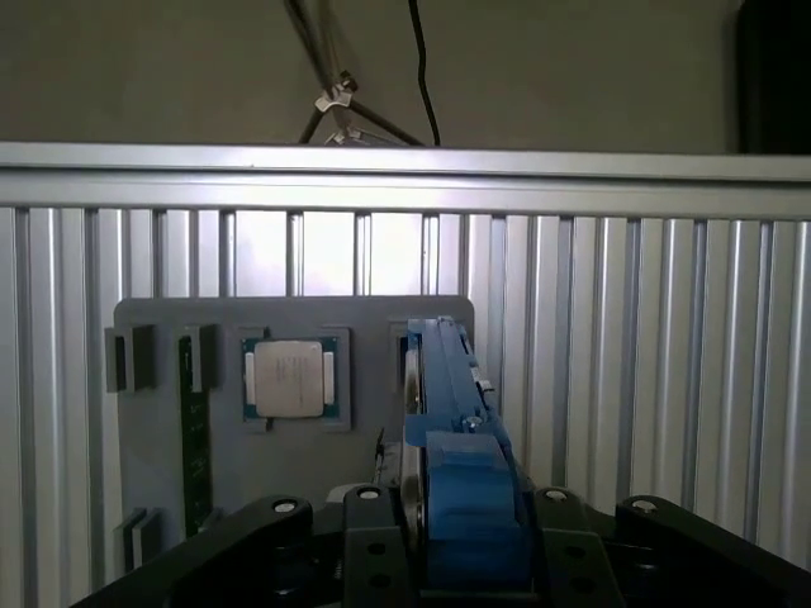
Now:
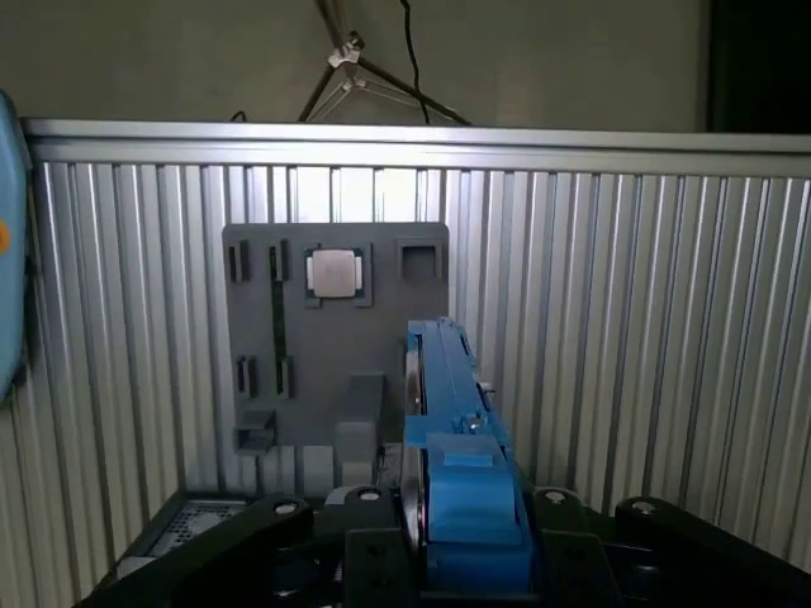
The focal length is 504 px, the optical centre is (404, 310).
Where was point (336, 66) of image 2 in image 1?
[324, 110]
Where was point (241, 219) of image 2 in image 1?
[147, 291]
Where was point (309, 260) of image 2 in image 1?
[250, 357]
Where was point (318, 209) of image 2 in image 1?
[268, 275]
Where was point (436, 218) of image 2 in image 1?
[454, 289]
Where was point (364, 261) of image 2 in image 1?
[338, 359]
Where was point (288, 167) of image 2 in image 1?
[222, 212]
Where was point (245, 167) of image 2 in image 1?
[156, 212]
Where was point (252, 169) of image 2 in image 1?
[167, 213]
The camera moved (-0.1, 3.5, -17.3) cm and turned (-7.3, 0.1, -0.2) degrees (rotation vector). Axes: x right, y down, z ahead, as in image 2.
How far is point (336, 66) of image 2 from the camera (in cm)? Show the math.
Match in image 1: (324, 110)
Lens distortion: small
Without the rotation = (324, 110) rotated by (7.3, -0.1, 0.2) degrees = (319, 31)
Shift in y = 31 - 66 = -35 px
Pixels from centre = 31 - 310 = -279 px
Depth = (focal length * move down - pixels from centre * move ahead) / shift = (504 * 3.5 - (-279) * (-17.3)) / (-35) = (1764 - 4826.7) / (-35) = -3062.7 / (-35) = 87.5 cm
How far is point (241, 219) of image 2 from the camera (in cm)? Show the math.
Match in image 1: (147, 291)
Lens distortion: small
Without the rotation = (147, 291) rotated by (7.3, -0.1, 0.2) degrees = (143, 225)
Shift in x = 143 - 241 = -98 px
Pixels from centre = 143 - 404 = -261 px
Depth = (focal length * move right - pixels from centre * move ahead) / shift = (504 * (-0.1) - (-261) * (-17.3)) / (-98) = (-50.4 - 4515.3) / (-98) = -4565.7 / (-98) = 46.6 cm
